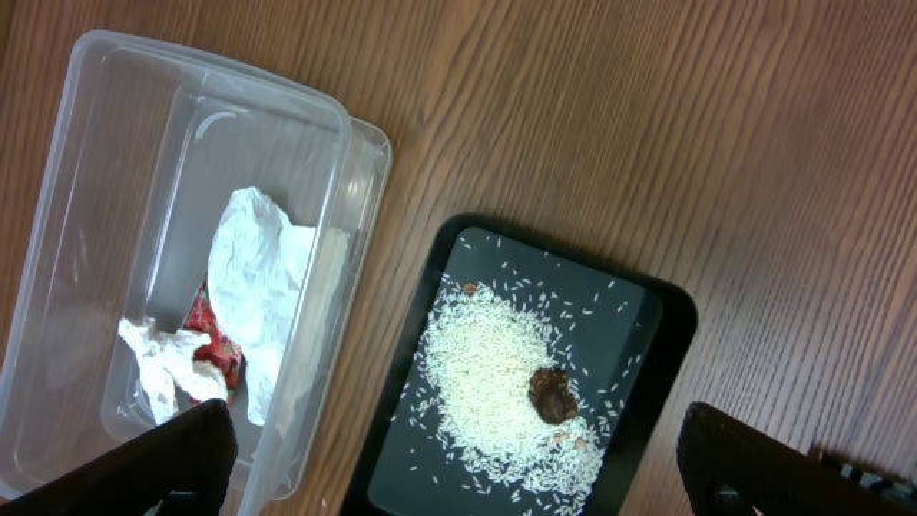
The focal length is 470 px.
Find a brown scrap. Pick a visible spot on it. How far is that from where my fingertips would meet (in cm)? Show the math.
Where the fingertips would meet: at (453, 427), depth: about 9.5 cm
Brown scrap: at (552, 394), depth: about 36.1 cm
Ahead = object depth - fingertip depth = 36.1 - 9.5 = 26.6 cm
Right of the fingertips: about 7.6 cm
Down from the fingertips: about 7.3 cm
Distance = sqrt(ahead^2 + right^2 + down^2) = sqrt(26.6^2 + 7.6^2 + 7.3^2) = 28.6 cm
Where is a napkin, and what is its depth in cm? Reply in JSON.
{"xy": [258, 287], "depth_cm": 35.4}
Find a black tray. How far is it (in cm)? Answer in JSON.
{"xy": [652, 330], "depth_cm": 35.4}
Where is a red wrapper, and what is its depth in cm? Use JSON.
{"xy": [215, 337], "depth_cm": 36.4}
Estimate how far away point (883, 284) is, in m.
0.335
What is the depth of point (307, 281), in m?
0.285
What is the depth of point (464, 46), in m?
0.358
